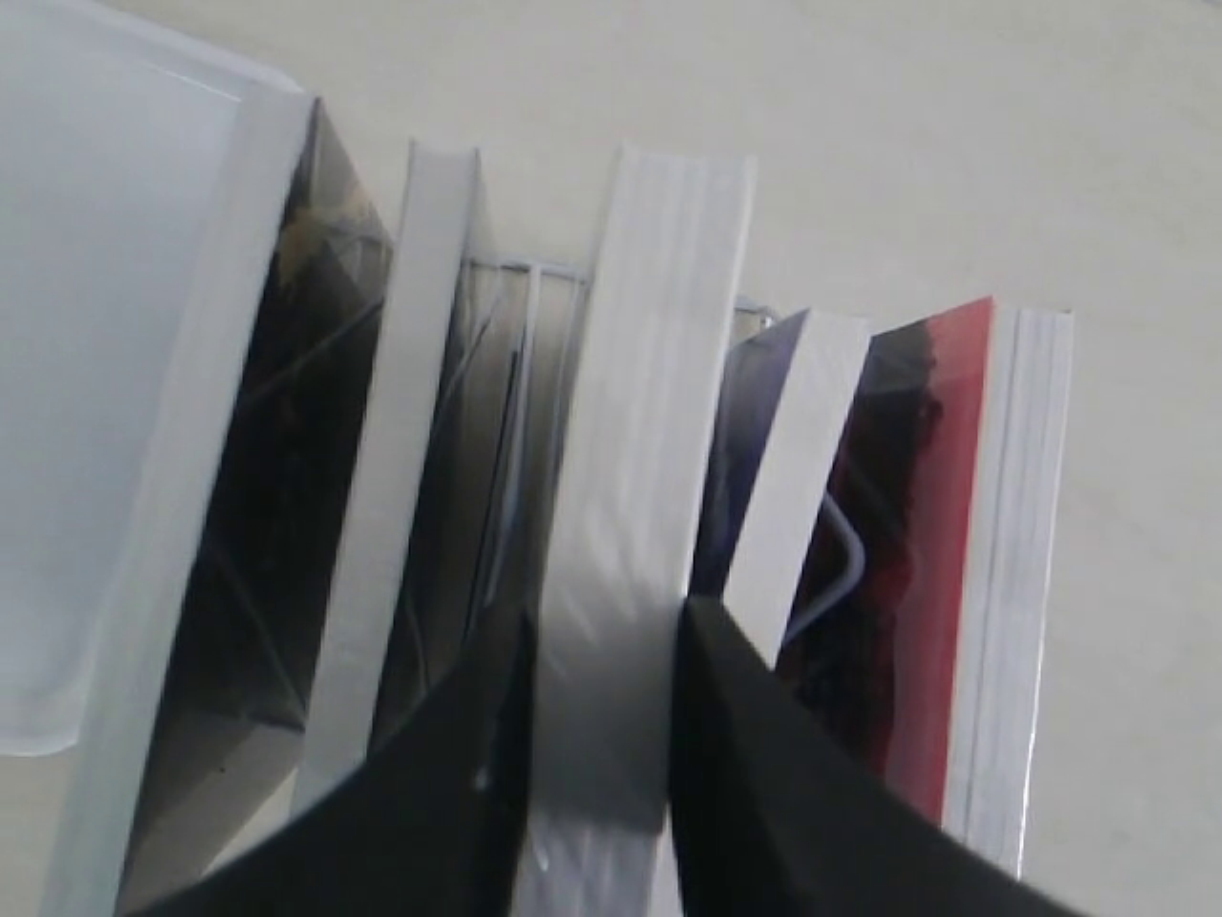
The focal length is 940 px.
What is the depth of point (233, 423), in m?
0.154
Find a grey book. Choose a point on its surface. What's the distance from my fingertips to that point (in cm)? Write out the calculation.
Where the fingertips would meet: at (603, 669), depth ≈ 12.0 cm
Grey book: at (640, 438), depth ≈ 10.5 cm
Ahead = object depth − fingertip depth = 10.5 − 12.0 = -1.5 cm
Right of the fingertips ≈ 0.4 cm
Down from the fingertips ≈ -3.0 cm
Distance = √(ahead² + right² + down²) = √((-1.5)² + 0.4² + (-3.0)²) = 3.4 cm
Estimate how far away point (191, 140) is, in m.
0.358
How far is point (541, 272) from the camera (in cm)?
37.4
